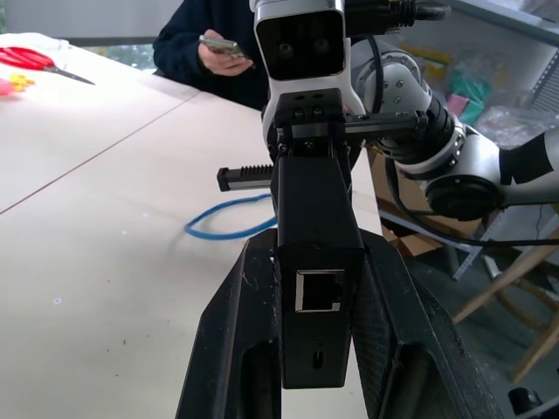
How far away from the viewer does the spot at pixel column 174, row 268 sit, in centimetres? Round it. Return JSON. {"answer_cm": 30}
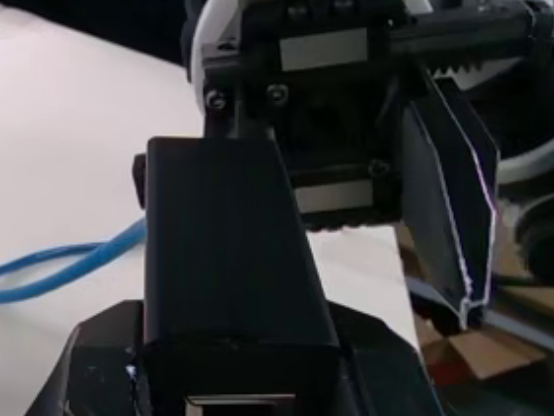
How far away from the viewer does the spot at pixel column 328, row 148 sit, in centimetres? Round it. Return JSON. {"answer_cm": 17}
